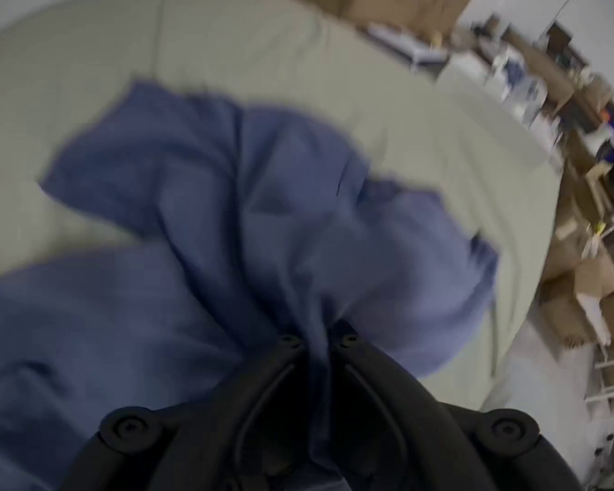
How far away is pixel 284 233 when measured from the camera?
15.7 centimetres

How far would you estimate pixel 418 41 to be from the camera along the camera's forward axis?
0.48 meters

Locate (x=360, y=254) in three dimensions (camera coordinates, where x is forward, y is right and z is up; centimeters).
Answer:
(16.2, 3.4, -0.6)

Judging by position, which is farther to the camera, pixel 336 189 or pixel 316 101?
pixel 316 101

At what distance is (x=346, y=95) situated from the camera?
0.929 ft

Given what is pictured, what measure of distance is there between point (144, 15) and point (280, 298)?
1.649 ft

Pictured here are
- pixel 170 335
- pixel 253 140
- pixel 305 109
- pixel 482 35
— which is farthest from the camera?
pixel 482 35

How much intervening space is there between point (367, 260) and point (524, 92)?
52.4 cm

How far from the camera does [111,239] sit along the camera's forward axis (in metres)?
0.15

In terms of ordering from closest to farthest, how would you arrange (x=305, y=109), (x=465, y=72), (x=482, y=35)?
(x=305, y=109) → (x=465, y=72) → (x=482, y=35)

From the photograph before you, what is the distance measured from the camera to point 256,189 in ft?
0.55

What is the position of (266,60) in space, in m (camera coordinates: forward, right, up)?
(0.273, -0.055, 0.232)

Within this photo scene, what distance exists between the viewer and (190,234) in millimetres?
150

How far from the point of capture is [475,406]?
16.5 cm

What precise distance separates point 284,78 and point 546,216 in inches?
18.83

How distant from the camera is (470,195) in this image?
0.886 ft

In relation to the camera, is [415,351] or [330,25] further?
[330,25]

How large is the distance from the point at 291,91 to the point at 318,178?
0.14 m

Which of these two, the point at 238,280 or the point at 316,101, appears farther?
the point at 316,101

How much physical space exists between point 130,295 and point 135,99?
176 mm

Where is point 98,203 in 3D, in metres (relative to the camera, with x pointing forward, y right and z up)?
(0.148, -0.151, 0.025)

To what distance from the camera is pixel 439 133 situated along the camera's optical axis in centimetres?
31.0

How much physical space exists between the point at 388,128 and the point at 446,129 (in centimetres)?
12.1
